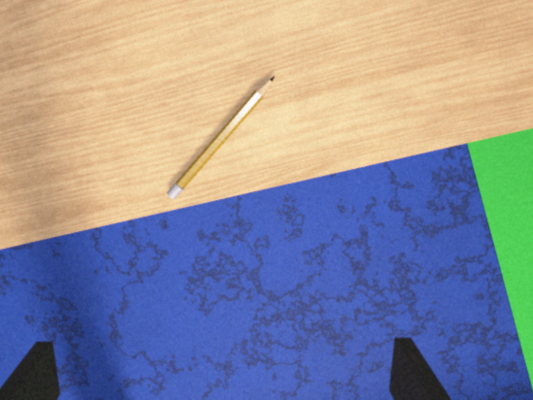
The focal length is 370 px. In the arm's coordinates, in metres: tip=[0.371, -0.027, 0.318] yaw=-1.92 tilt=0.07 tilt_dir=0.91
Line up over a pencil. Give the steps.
Pencil: pixel (218, 140)
Where the gripper would land: (255, 166)
Gap right in the picture ≈ -0.032 m
Gap up in the picture ≈ 0.026 m
Picture right, in the arm's axes = (cos(yaw), sin(yaw)) = (cos(-1.92), sin(-1.92)) = (-0.342, -0.940)
Picture up, in the arm's axes = (-sin(yaw), cos(yaw)) = (0.940, -0.342)
Move = gap right * picture right + gap up * picture up = -0.032 * (-0.342, -0.940) + 0.026 * (0.940, -0.342) = (0.035, 0.021) m
Target = tip + move = (0.371, -0.027) + (0.035, 0.021) = (0.406, -0.006) m
Distance to move = sqrt(0.035^2 + 0.021^2) = 0.041 m
Lined up before the move (within 0.02 m)? 0.041 >= 0.02, so no
